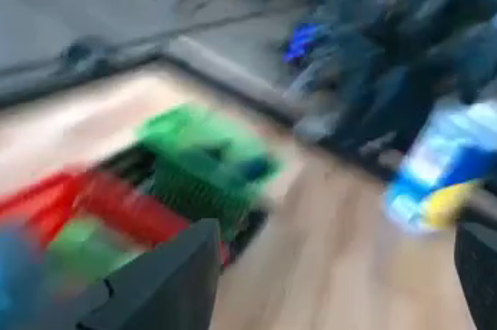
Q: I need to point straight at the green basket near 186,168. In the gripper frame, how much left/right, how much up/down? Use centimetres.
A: Left by 12.8 cm, then down by 12.1 cm.
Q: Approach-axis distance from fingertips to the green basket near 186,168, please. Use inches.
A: ~14.2 in.
